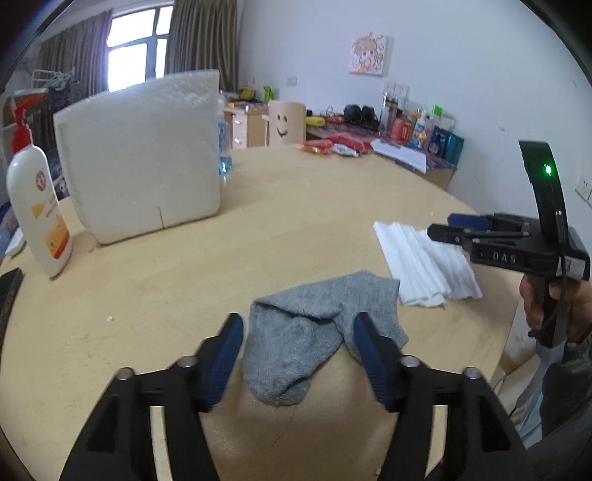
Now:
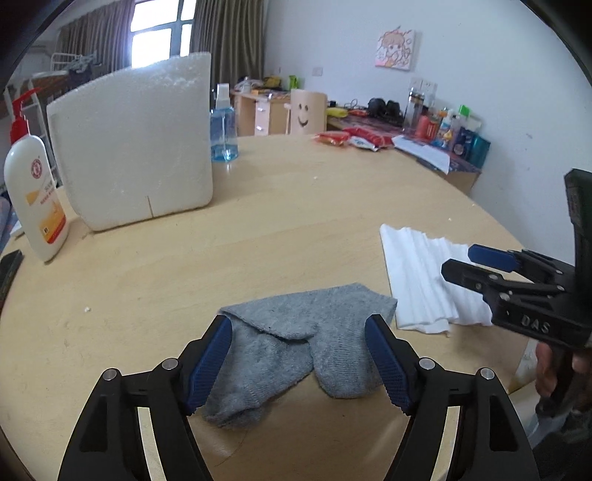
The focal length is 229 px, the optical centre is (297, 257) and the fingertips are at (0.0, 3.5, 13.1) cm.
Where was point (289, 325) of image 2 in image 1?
[317, 307]
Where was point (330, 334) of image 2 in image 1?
[352, 310]
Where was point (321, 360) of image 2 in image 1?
[349, 332]
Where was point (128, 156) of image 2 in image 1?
[140, 168]
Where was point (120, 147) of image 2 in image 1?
[132, 158]
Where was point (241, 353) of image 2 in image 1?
[280, 336]
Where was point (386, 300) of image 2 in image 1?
[391, 281]
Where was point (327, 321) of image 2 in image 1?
[347, 301]
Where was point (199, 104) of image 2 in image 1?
[210, 119]
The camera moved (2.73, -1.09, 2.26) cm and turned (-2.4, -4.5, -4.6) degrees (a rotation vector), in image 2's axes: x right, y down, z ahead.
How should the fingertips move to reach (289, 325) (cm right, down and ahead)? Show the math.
Same point in image 1: (317, 307)
Lens distortion: small
Corrected for the turn = (317, 307) rotated by (2.4, 4.5, 4.6) degrees = (331, 300)
Disparity in x = 331 - 289 = 42 px
Pixels from centre = 331 - 297 = 34 px
Depth = (focal length * move right - pixels from centre * move ahead) / disparity = (229 * 2.73 - 34 * 2.26) / 42 = (625.17 - 76.84) / 42 = 548.33 / 42 = 13.1 cm
Right of the camera = (x - centre x) * depth / focal length = (289 - 297) * 13.1 / 229 = -0.5 cm
Down from the camera = (y - centre y) * depth / focal length = (325 - 257) * 13.1 / 229 = 3.9 cm
Offset = (right, down, depth) - fingertips = (-0.5, 3.9, 13.1) - (0.0, 3.5, 13.1) = (-0.5, 0.4, 0.0) cm
Between the fingers? yes
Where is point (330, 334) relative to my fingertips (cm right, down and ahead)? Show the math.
Same point in image 1: (352, 310)
Lens distortion: small
Corrected for the turn = (352, 310) rotated by (2.4, 4.5, 4.6) degrees = (367, 306)
Disparity in x = 367 - 330 = 37 px
Pixels from centre = 367 - 297 = 70 px
Depth = (focal length * move right - pixels from centre * move ahead) / disparity = (229 * 2.73 - 70 * 2.26) / 37 = (625.17 - 158.2) / 37 = 466.97 / 37 = 12.6 cm
Right of the camera: about 1.9 cm
Down from the camera: about 4.4 cm
Offset = (right, down, depth) - fingertips = (1.9, 4.4, 12.6) - (0.0, 3.5, 13.1) = (1.9, 0.9, -0.5) cm
Between the fingers? yes
